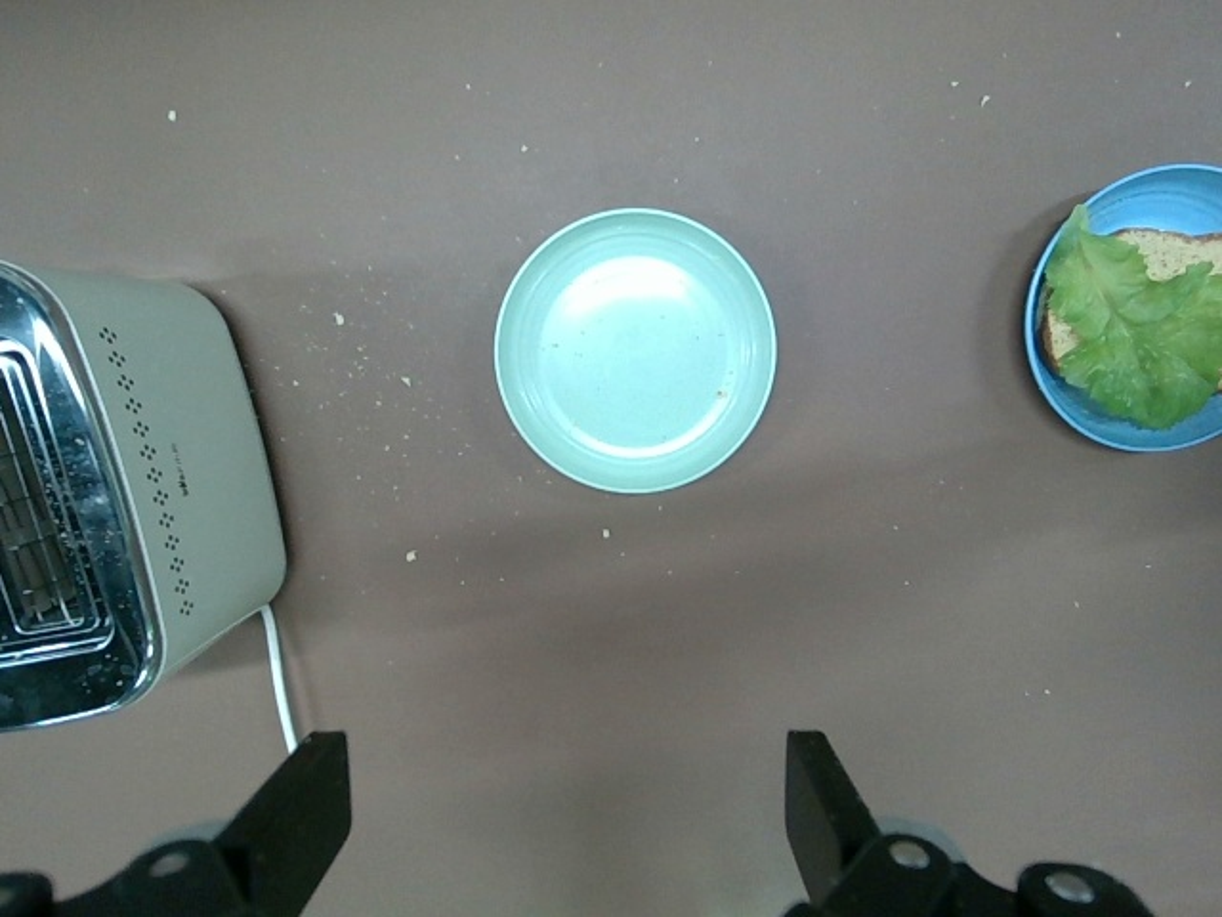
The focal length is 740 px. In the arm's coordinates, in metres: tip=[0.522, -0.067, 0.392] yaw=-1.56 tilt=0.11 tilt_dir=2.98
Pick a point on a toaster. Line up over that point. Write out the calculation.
Toaster: pixel (142, 543)
Where the gripper would land: (613, 445)
Gap right in the picture ≈ -0.248 m
Gap up in the picture ≈ -0.020 m
Picture right, in the arm's axes = (cos(yaw), sin(yaw)) = (cos(-1.56), sin(-1.56)) = (0.011, -1.000)
Picture up, in the arm's axes = (-sin(yaw), cos(yaw)) = (1.000, 0.011)
Move = gap right × picture right + gap up × picture up = -0.248 × (0.011, -1.000) + (-0.020) × (1.000, 0.011) = (-0.023, 0.248) m
New position = tip + move = (0.522, -0.067) + (-0.023, 0.248) = (0.499, 0.181) m
Length of the move = √((-0.023)² + 0.248²) = 0.249 m
Lined up to begin with (within 0.02 m)? 0.249 ≥ 0.02, so no
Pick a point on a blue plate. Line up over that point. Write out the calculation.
Blue plate: pixel (634, 329)
Where the gripper would land: (613, 445)
Gap right in the picture ≈ 0.018 m
Gap up in the picture ≈ 0.084 m
Picture right, in the arm's axes = (cos(yaw), sin(yaw)) = (cos(-1.56), sin(-1.56)) = (0.011, -1.000)
Picture up, in the arm's axes = (-sin(yaw), cos(yaw)) = (1.000, 0.011)
Move = gap right × picture right + gap up × picture up = 0.018 × (0.011, -1.000) + 0.084 × (1.000, 0.011) = (0.084, -0.017) m
New position = tip + move = (0.522, -0.067) + (0.084, -0.017) = (0.606, -0.084) m
Length of the move = √(0.084² + (-0.017)²) = 0.086 m
Lined up to begin with (within 0.02 m)? 0.086 ≥ 0.02, so no
